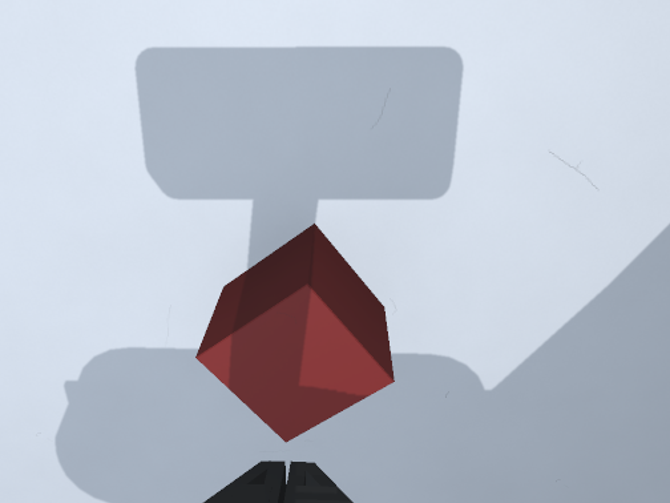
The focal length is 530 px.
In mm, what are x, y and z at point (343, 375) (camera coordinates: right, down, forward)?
(2, 33, 143)

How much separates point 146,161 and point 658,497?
234 mm

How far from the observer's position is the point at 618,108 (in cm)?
14.8

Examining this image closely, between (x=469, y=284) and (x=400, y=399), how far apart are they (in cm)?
5.3

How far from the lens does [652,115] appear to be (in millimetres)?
149

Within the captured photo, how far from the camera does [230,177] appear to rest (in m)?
0.158

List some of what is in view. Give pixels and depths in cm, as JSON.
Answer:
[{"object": "cube", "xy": [298, 337], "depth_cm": 13.7}]

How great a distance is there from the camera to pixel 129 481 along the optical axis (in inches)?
8.52

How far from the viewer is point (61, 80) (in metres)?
0.146

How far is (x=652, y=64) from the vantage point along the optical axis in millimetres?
143

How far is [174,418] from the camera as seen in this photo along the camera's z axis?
0.201m

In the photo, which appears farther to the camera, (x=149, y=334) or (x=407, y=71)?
(x=149, y=334)

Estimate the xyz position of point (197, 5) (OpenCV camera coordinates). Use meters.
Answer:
(-0.036, -0.064, 0.138)

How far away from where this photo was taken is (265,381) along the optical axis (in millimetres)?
144

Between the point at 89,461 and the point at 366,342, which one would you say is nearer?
the point at 366,342

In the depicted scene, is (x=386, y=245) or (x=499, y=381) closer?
(x=386, y=245)

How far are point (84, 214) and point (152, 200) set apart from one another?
2.2cm

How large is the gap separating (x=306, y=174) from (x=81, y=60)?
68mm
